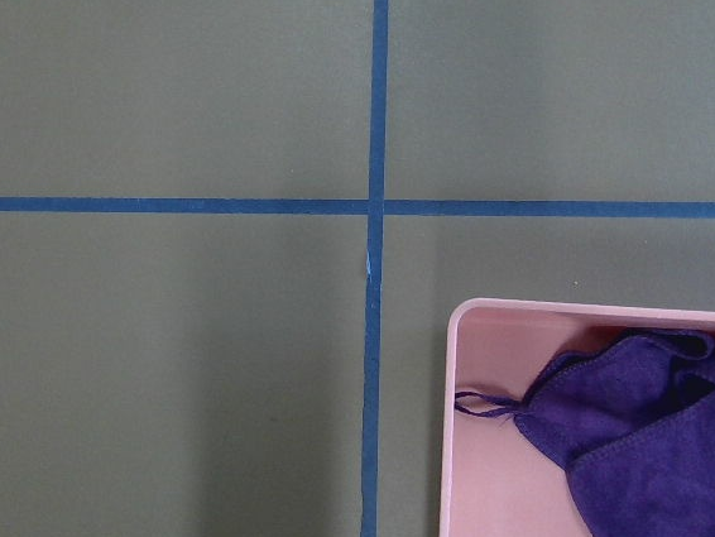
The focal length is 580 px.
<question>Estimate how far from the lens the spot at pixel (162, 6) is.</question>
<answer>about 40.6 centimetres</answer>
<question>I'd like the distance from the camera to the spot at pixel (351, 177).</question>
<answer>about 38.9 centimetres</answer>
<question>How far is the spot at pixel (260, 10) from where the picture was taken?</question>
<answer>about 40.2 centimetres</answer>
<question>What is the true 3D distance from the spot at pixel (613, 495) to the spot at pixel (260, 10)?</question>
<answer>about 38.5 centimetres</answer>
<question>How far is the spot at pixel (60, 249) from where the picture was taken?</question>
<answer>about 39.9 centimetres</answer>
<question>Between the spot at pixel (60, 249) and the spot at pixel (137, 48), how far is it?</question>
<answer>about 15.1 centimetres</answer>
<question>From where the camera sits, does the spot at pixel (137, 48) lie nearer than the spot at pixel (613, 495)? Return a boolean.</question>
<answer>false</answer>
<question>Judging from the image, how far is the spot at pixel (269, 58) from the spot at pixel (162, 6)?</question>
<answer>about 8.8 centimetres</answer>
